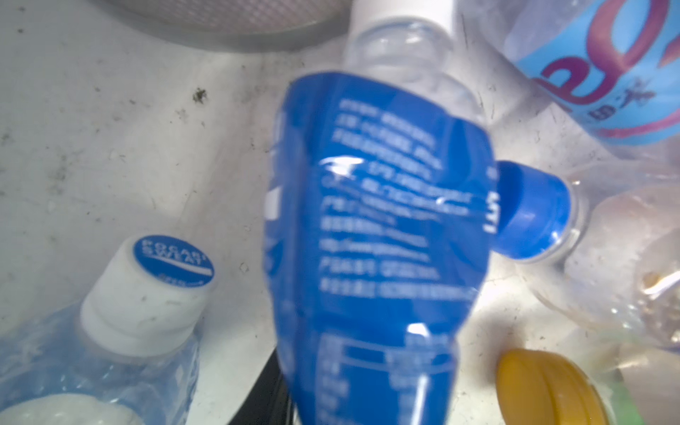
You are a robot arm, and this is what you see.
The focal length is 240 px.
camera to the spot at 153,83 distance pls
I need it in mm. 98
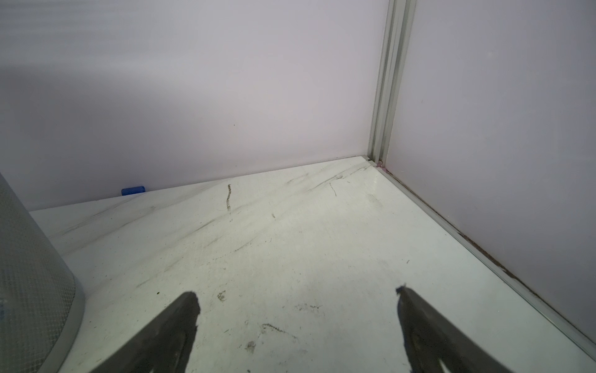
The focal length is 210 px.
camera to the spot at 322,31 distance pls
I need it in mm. 353
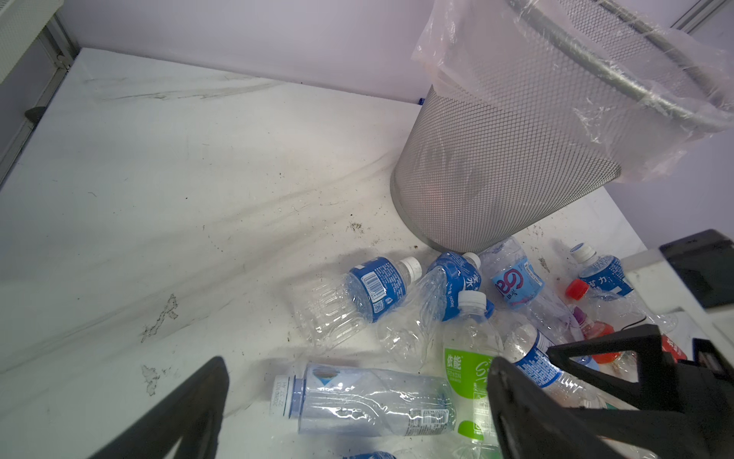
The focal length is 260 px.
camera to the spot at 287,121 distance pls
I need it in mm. 459
